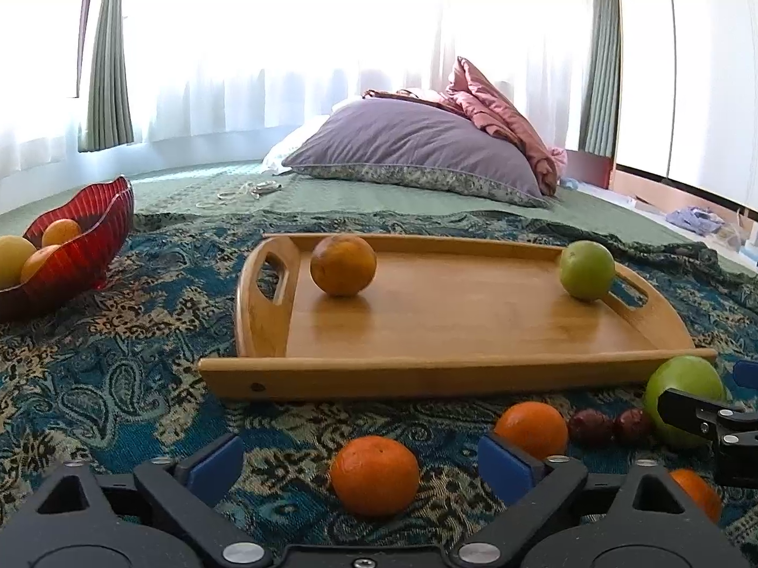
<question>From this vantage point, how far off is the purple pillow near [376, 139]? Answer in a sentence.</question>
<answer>The range from the camera to the purple pillow near [376, 139] is 36.5 inches.</answer>
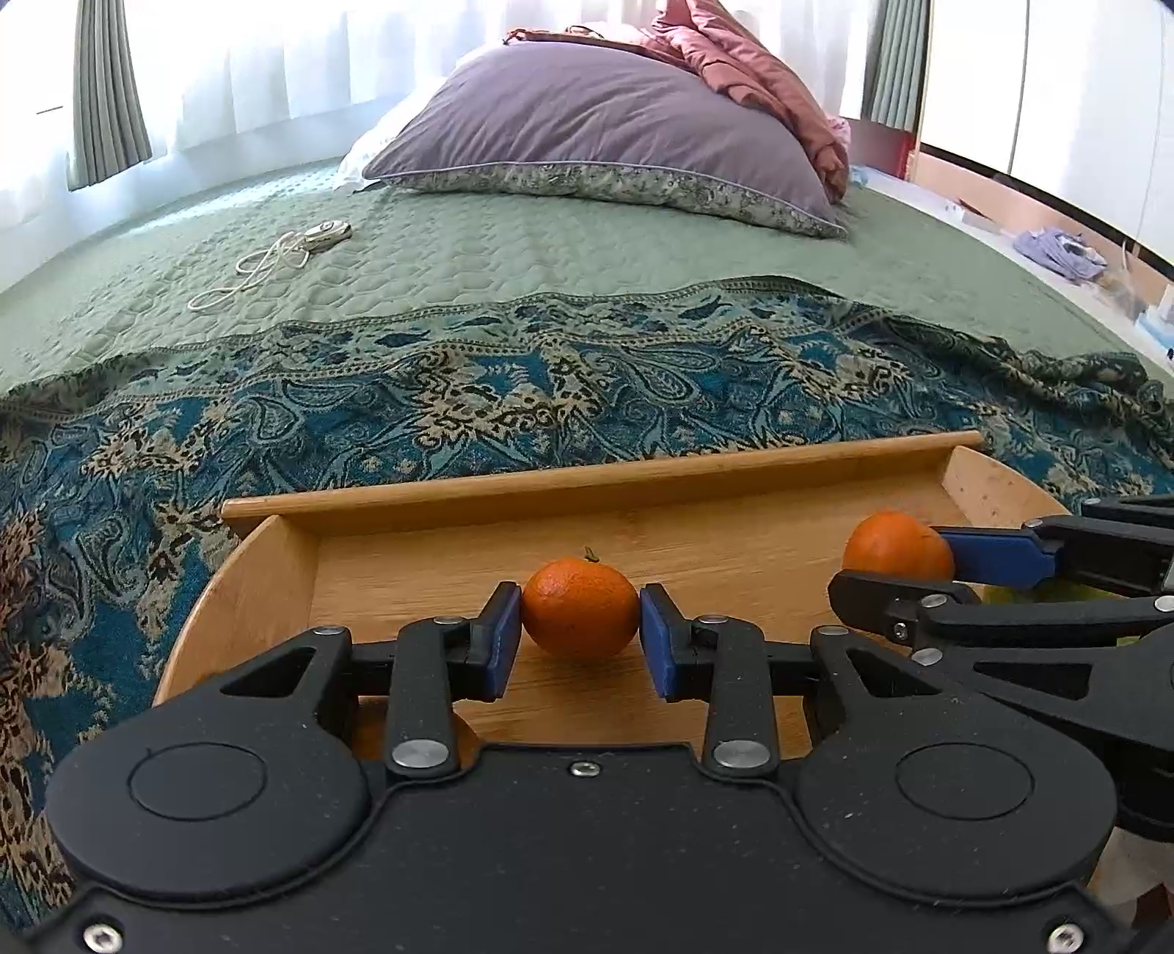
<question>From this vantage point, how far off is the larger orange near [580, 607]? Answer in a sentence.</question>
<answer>The range from the camera to the larger orange near [580, 607] is 5.4 inches.</answer>
